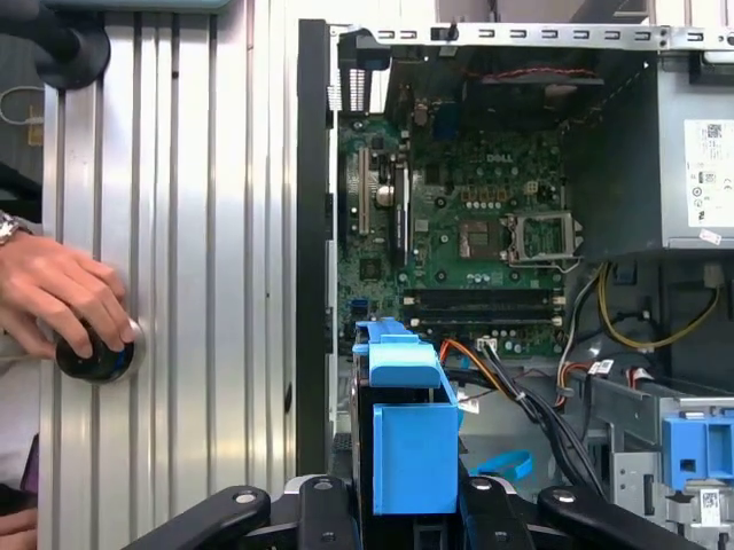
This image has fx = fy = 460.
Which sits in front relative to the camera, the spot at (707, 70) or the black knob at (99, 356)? Should be the spot at (707, 70).
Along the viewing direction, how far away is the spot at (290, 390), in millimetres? About 471 millimeters.
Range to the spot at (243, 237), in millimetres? 476 millimeters or so.
